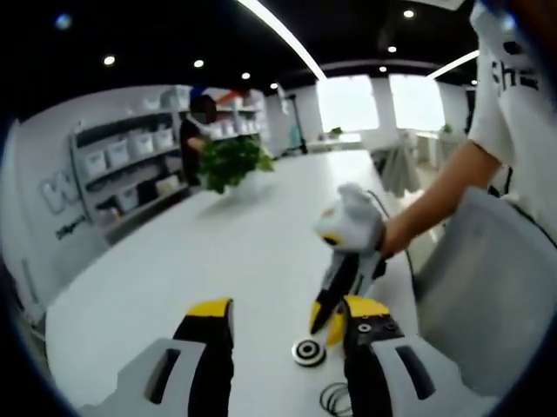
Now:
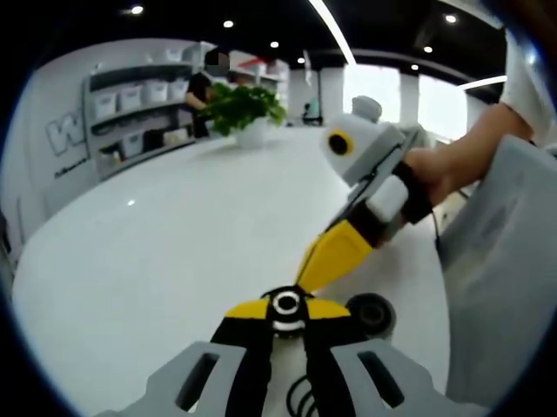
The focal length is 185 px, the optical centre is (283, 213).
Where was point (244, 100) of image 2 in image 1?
[234, 159]
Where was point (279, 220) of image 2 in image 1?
[292, 287]
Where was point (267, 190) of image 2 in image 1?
[276, 257]
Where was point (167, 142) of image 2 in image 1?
[161, 191]
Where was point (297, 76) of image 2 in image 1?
[272, 102]
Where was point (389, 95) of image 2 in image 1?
[363, 102]
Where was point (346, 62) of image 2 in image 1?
[317, 79]
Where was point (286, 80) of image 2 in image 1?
[263, 109]
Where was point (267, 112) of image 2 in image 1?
[256, 164]
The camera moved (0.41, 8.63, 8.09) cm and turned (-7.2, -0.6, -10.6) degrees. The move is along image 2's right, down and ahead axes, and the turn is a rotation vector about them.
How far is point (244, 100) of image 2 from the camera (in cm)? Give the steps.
In image 1: (234, 159)
Lens distortion: too large to triangulate
Depth by eye ≈ 59.5 cm
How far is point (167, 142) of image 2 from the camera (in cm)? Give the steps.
In image 1: (161, 191)
Lens distortion: too large to triangulate
Depth by eye ≈ 185.9 cm
